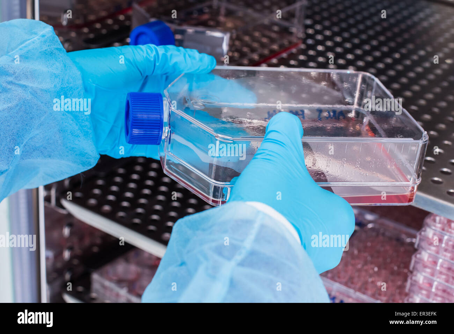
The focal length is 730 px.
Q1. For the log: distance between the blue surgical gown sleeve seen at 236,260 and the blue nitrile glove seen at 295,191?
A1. around 3.6 in

